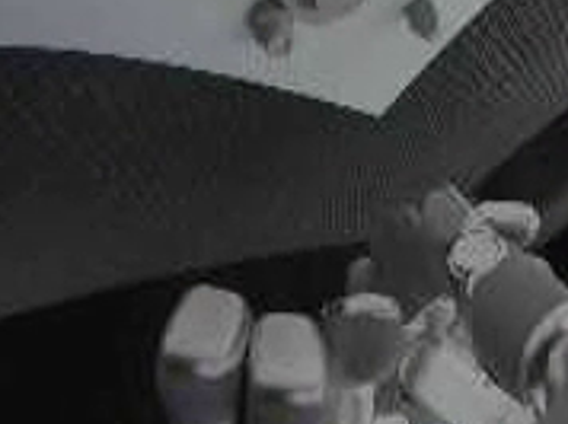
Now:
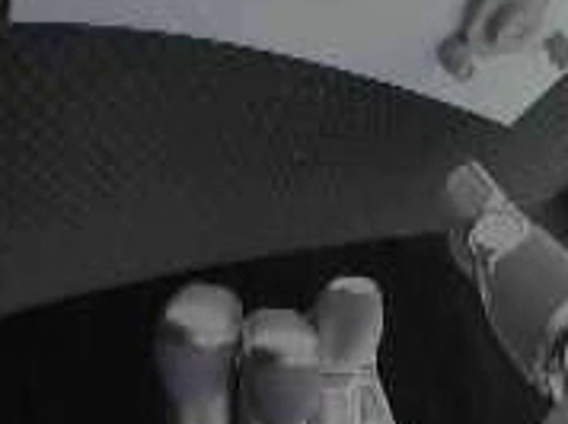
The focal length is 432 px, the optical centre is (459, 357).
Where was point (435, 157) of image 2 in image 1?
[292, 161]
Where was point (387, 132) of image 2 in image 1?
[213, 131]
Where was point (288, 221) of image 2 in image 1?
[115, 248]
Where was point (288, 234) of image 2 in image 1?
[121, 262]
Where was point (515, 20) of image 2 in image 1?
out of view
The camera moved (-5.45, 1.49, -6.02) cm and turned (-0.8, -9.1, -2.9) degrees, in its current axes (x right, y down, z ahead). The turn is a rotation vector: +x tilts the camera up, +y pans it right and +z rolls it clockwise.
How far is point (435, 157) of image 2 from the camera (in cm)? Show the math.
Same point in image 1: (292, 161)
Lens distortion: too large to triangulate
Estimated depth ≈ 39.1 cm
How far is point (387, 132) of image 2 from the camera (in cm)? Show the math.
Same point in image 1: (213, 131)
Lens distortion: too large to triangulate
Estimated depth ≈ 30.7 cm
